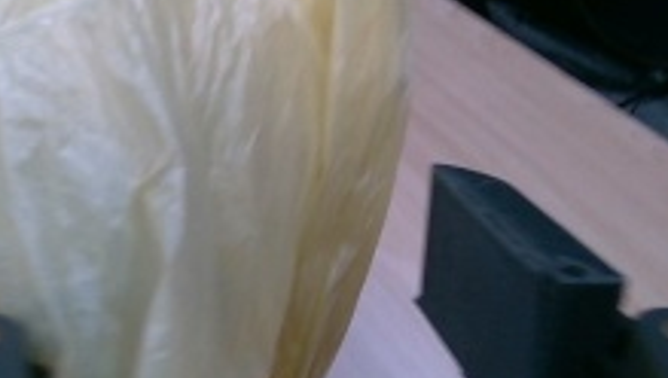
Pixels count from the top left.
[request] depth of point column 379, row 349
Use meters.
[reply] It's 0.374 meters away.
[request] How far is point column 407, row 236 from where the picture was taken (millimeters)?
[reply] Estimated at 437 millimeters.
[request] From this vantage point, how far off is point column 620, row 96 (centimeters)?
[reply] I'd say 165.5 centimeters.
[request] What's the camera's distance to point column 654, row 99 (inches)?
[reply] 65.7 inches from the camera.
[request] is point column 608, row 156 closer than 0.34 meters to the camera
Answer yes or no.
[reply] No
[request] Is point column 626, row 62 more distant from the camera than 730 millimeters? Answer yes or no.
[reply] Yes
